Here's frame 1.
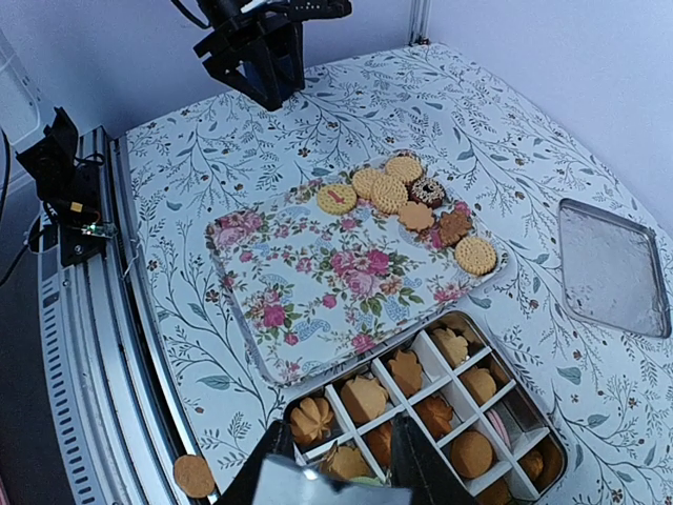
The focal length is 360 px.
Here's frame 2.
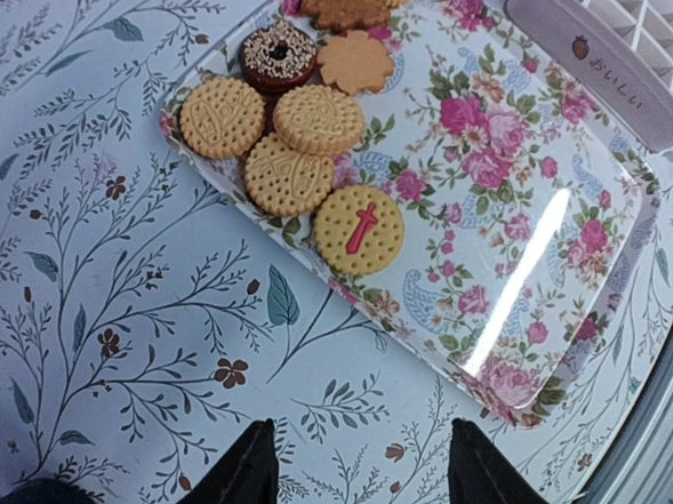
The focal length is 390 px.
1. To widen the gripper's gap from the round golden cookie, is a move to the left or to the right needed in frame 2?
right
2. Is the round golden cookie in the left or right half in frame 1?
right
